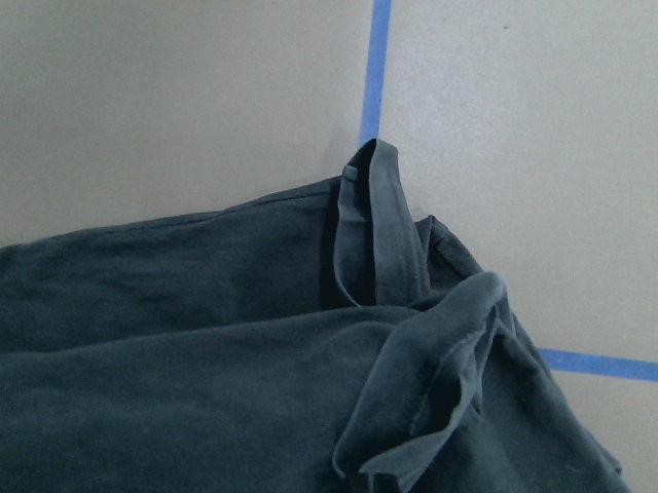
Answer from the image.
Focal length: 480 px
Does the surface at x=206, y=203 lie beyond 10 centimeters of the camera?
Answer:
yes
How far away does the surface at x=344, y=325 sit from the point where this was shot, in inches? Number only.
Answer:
7.7
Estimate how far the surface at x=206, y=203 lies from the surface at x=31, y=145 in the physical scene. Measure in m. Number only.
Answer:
0.088
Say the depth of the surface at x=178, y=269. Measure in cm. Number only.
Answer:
21.4
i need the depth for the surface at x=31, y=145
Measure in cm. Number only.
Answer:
22.9
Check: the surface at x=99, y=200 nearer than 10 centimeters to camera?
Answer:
no
